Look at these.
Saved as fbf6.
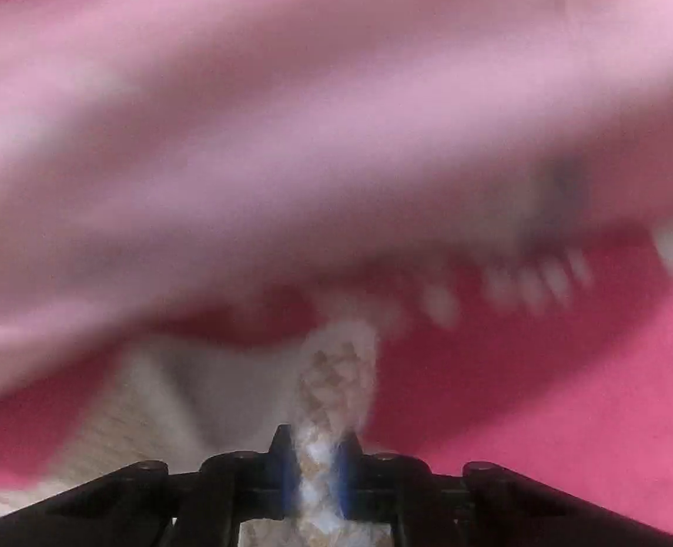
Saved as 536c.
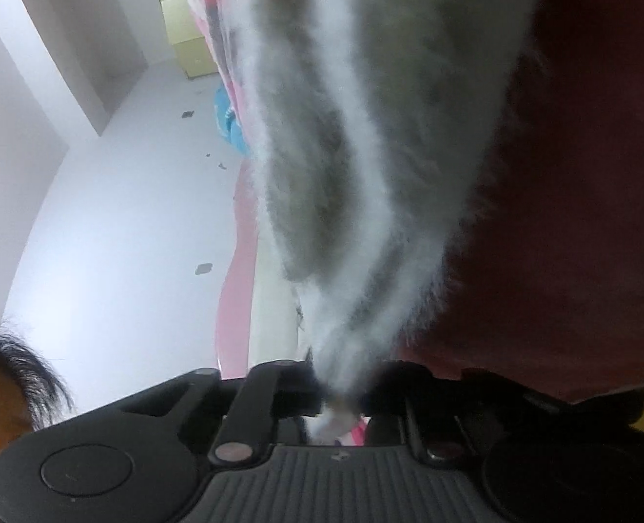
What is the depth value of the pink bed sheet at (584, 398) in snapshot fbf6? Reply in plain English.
Depth: 0.147 meters.

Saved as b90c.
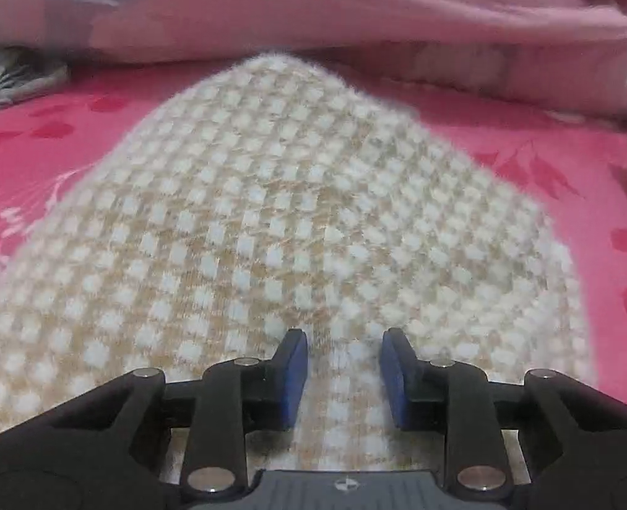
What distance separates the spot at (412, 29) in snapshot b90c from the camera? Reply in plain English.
That's 0.378 meters.

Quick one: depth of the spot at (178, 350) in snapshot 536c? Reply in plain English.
I'd say 1.300 meters.

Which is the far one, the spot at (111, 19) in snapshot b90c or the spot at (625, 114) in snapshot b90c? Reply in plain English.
The spot at (625, 114) in snapshot b90c.

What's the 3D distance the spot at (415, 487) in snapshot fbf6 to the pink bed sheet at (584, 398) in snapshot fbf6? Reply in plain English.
Best guess: 0.110 meters.

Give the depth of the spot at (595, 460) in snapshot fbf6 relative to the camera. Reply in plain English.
Estimated at 0.129 meters.

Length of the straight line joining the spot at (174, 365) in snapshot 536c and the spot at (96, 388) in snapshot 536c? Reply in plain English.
I'd say 0.430 meters.

